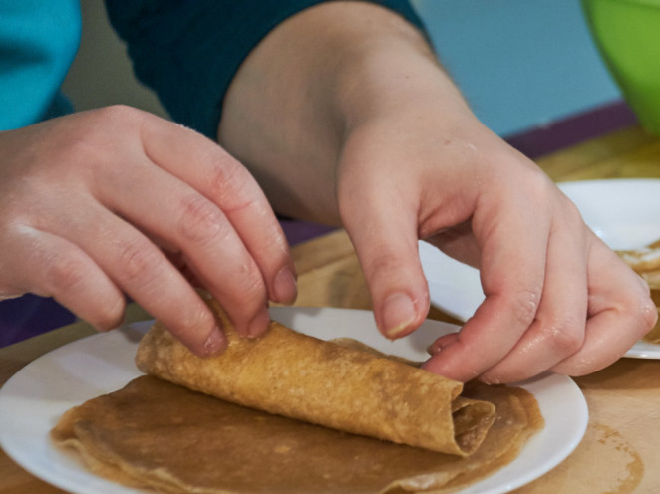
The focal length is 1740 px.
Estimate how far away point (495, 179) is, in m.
0.63
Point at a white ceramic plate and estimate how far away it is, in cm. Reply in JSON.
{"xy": [648, 224], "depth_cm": 82.8}
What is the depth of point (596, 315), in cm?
64.4
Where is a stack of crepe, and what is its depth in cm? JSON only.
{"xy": [297, 423], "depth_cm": 62.3}
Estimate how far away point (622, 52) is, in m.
0.93
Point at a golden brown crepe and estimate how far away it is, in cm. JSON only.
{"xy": [273, 450], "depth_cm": 59.5}
